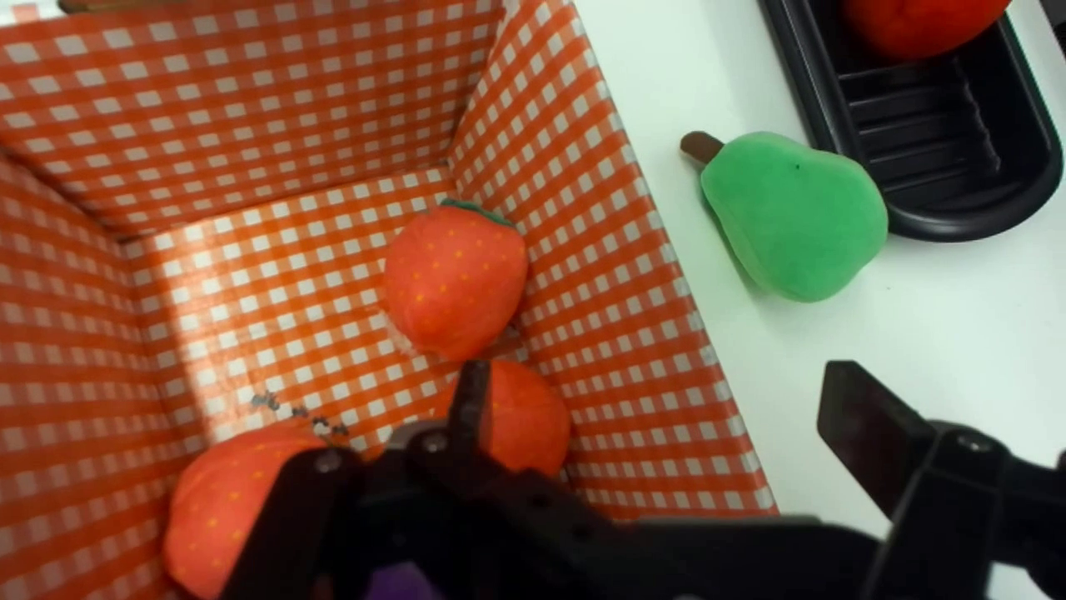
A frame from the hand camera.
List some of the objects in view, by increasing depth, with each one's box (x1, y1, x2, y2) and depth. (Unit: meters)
red plush tomato: [162, 422, 325, 600], 0.174 m
red plush tomato: [434, 360, 570, 478], 0.200 m
red plush tomato: [385, 201, 528, 361], 0.204 m
red checkered box: [0, 0, 774, 600], 0.219 m
green plush pear: [682, 132, 888, 302], 0.254 m
black plastic tray: [763, 0, 1063, 242], 0.355 m

